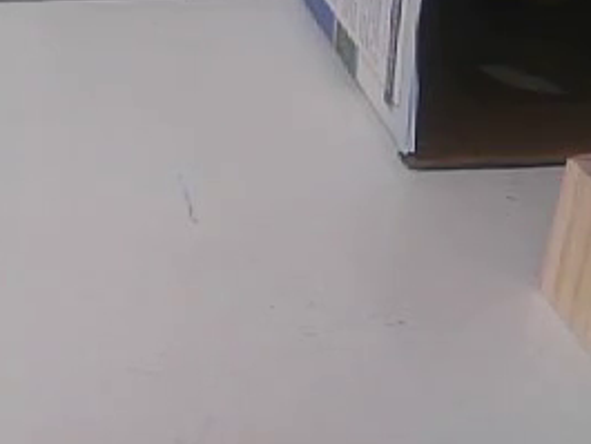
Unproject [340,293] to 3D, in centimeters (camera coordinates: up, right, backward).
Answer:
(-2.8, 1.7, -42.8)

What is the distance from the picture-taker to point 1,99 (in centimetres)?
55.2

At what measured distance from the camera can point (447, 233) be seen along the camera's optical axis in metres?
0.473

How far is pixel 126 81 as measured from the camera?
0.578 metres

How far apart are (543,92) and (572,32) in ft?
0.124

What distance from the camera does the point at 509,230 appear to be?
479 millimetres

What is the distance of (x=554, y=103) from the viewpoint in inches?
21.40

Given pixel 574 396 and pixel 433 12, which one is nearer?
pixel 574 396

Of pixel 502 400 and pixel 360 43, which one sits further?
pixel 360 43

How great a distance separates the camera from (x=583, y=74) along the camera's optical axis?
21.09 inches

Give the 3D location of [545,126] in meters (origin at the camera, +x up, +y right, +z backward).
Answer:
(0.045, 0.116, -0.539)

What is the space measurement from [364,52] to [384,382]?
0.215 m

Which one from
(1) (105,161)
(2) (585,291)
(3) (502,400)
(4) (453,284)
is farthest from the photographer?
(1) (105,161)

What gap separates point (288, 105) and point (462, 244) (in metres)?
0.139

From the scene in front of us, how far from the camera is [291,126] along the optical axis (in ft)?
1.789

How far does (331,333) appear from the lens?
0.405 m

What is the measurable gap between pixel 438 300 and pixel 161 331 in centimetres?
10.8

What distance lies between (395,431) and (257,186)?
0.163 meters

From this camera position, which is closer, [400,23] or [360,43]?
[400,23]

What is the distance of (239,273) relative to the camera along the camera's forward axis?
434 mm

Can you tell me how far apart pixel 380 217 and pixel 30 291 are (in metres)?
0.156

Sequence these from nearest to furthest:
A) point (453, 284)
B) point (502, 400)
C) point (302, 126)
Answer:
point (502, 400) → point (453, 284) → point (302, 126)

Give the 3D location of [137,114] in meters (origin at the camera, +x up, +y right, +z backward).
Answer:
(0.054, -0.079, -0.546)
